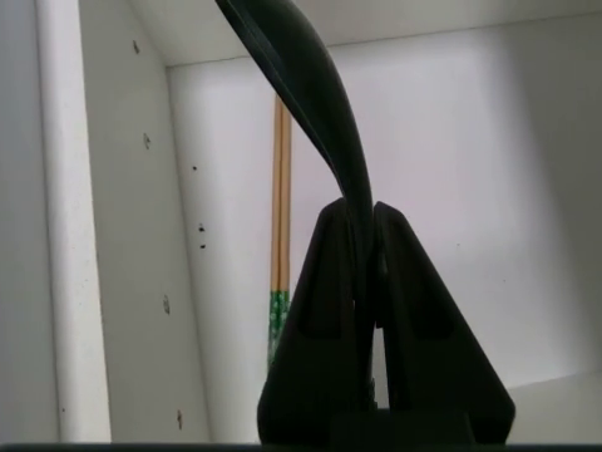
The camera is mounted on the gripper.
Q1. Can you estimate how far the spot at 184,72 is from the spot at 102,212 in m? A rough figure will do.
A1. 0.19

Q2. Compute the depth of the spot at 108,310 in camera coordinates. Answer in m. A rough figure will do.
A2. 0.18

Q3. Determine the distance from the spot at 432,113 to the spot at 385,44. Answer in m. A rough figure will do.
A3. 0.07

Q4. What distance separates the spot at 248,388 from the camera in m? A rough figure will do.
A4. 0.29

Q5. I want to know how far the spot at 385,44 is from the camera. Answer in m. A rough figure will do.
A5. 0.33

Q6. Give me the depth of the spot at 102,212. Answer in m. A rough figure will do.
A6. 0.19

